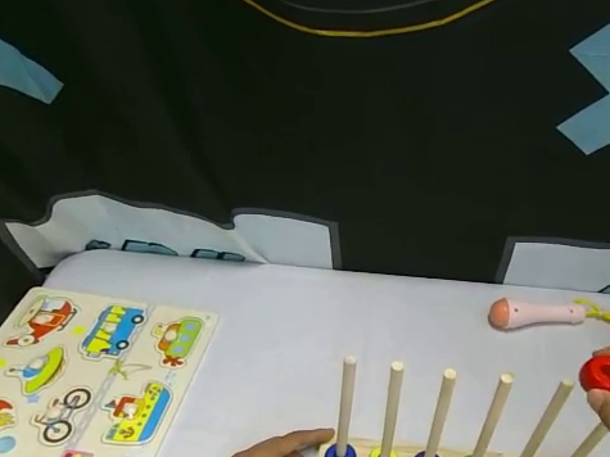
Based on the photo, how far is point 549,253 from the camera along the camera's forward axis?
70.7 cm

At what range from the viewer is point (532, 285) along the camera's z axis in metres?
0.741

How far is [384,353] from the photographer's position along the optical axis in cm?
68.2

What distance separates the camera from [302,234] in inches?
28.87

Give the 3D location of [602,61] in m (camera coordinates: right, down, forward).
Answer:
(0.233, -0.146, 0.476)

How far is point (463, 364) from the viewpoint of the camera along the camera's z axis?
26.70 inches

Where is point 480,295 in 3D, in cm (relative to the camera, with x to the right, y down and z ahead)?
(21.0, 8.9, 72.5)

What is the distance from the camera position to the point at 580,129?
1.748 feet

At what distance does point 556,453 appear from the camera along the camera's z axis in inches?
22.03

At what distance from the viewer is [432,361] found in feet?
2.228

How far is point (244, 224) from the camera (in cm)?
74.7
